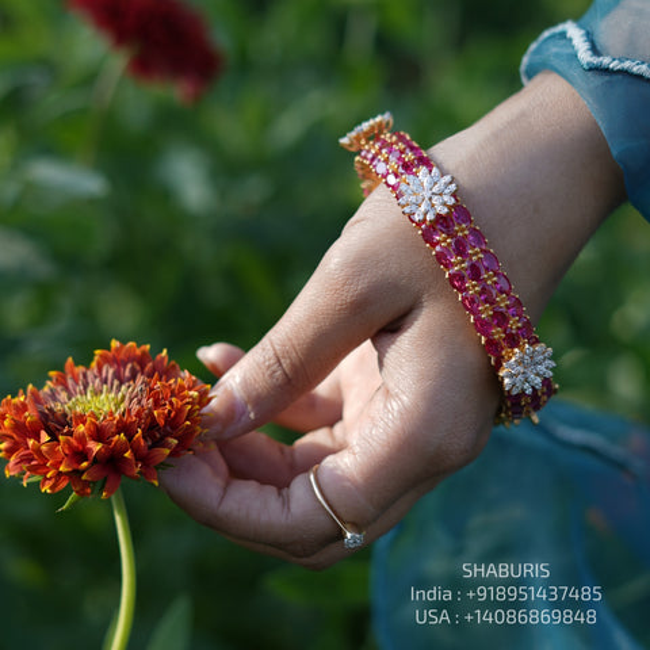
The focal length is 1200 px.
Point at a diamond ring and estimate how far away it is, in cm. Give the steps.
Position in the image: (345, 527)
Edge pixels: (309, 470), (358, 547)
Size in pixels = √((358 − 309)² + (547 − 470)²) = 91 px
Actual size ≈ 1.8 cm
Distance from the camera = focal length × actual size ÷ size in pixels = 1200 × 1.8 ÷ 91 = 23.7 cm
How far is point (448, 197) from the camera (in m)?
0.231
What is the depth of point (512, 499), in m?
0.333
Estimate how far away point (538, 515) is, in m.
0.328
